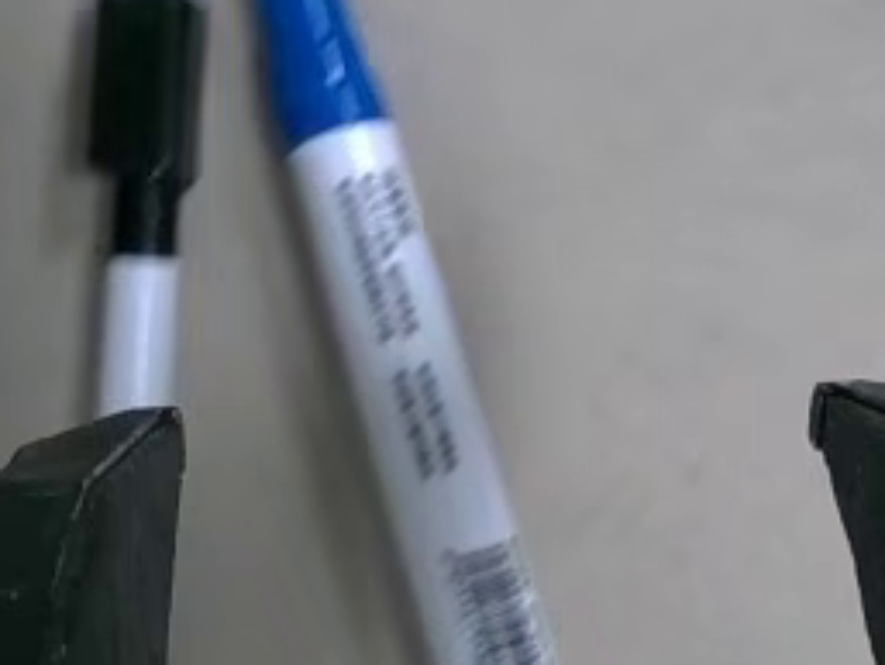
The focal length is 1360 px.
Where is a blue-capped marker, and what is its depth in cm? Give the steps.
Position in the image: (411, 380)
Endpoints: (364, 431), (476, 397)
Span in the image = √((476 - 364)² + (431 - 397)²) = 117 px
Actual span ≈ 1.4 cm
Distance from the camera = focal length · actual span / span in the image = 1360 · 1.4 / 117 = 16.3 cm
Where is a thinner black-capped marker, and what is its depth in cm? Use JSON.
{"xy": [142, 170], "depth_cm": 16.9}
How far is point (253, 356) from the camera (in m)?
0.174
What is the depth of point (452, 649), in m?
0.157
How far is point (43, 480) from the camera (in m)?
0.082
